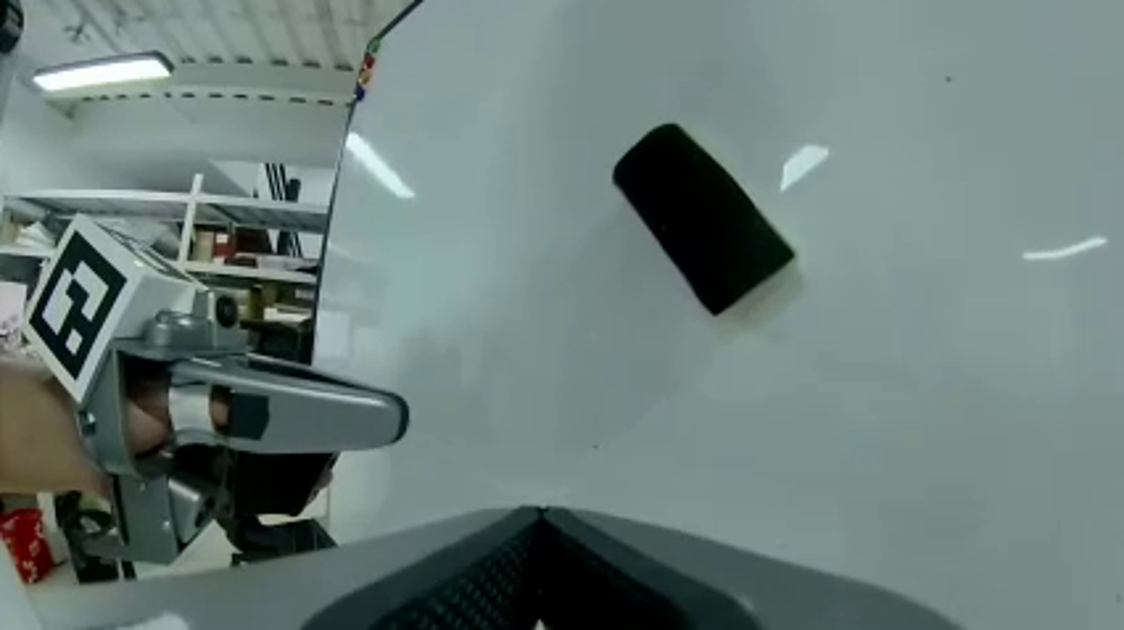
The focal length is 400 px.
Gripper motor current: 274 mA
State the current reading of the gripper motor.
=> The gripper motor current is 274 mA.
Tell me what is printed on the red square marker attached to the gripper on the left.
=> The marker is black and white, not red, and it has a blocky geometric pattern printed on it.
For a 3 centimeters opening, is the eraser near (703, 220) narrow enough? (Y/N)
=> N
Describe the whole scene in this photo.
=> A glossy white surface fills most of the view, with a dark block-shaped object on it and reflections of lights. On the left, a hand is in a grey gripper device that carries a black-and-white square marker. Behind it are cluttered shelves and a lit ceiling lamp, and the tips of another gripper show at the bottom edge.
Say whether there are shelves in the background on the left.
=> Yes, there are.
